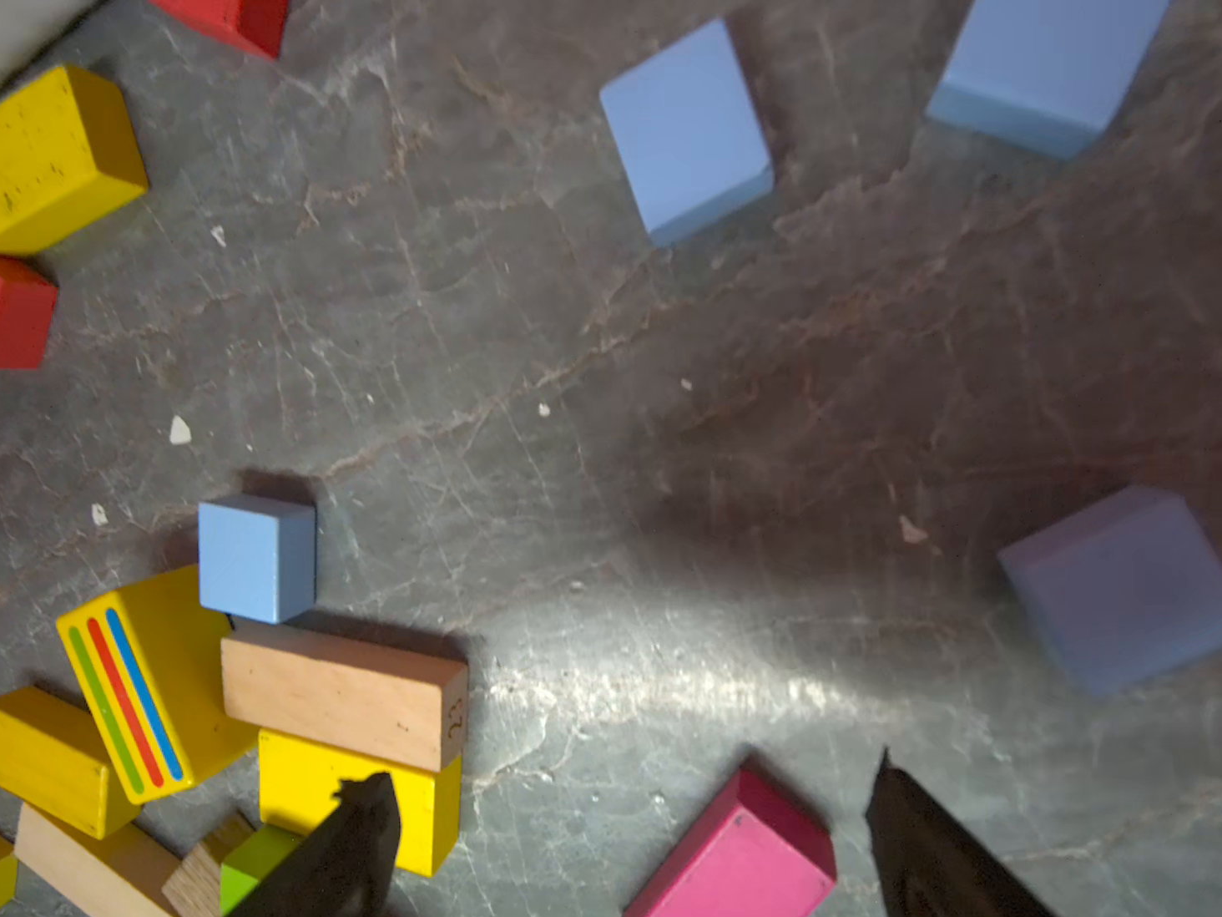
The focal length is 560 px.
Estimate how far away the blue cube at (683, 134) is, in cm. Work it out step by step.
Real size ≈ 2.9 cm
Edge pixels: (620, 157), (755, 110)
Size in the image = √((755 - 620)² + (157 - 110)²) = 143 px
Depth = focal length · real size / size in the image = 560 · 2.9 / 143 = 11.4 cm
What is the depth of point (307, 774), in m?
0.165
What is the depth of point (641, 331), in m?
0.140
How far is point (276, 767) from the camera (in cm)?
16.8
